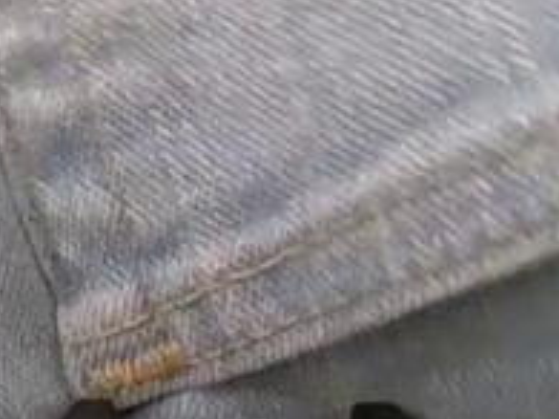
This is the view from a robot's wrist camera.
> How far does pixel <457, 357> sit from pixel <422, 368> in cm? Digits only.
0.4
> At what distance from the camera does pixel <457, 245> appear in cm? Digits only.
10.5
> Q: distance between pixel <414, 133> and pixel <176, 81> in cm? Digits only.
2.7
